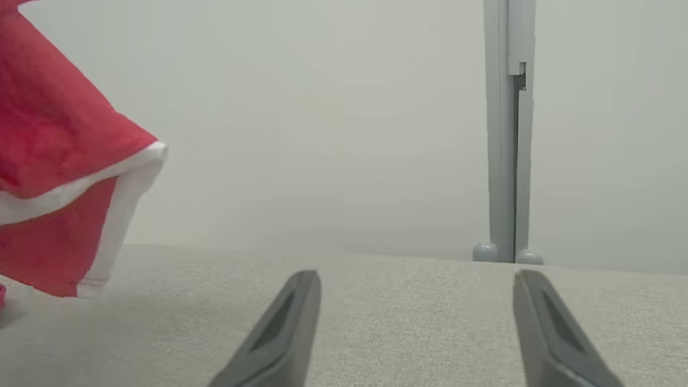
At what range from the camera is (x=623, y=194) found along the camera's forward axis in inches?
23.21

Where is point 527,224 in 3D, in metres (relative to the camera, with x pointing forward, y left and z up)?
(0.662, -0.264, -0.043)

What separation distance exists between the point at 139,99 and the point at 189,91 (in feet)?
0.365

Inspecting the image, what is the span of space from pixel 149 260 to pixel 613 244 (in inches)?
22.70

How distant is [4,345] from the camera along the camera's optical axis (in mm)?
374

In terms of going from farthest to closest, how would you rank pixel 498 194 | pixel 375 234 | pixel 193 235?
pixel 193 235
pixel 375 234
pixel 498 194

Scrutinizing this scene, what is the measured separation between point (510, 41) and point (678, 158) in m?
0.257

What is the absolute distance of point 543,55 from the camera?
585mm

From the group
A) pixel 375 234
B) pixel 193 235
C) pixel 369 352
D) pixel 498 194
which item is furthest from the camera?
pixel 193 235

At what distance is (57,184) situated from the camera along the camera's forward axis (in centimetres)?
27.5

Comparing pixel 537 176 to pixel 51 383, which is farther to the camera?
pixel 537 176

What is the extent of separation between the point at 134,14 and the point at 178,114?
0.542ft

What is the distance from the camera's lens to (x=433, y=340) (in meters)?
0.290

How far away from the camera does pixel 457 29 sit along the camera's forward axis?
0.635 m

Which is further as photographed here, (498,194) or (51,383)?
(498,194)

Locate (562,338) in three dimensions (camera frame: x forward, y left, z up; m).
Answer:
(0.078, -0.038, -0.025)

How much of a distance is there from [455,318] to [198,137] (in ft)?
2.198

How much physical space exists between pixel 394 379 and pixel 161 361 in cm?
15.6

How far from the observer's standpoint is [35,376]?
0.324m

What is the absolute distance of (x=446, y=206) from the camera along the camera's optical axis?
721 mm

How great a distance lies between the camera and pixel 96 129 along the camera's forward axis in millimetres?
275

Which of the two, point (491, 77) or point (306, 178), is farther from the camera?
point (306, 178)

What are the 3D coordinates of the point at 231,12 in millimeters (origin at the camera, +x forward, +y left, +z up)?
(765, 163, 268)
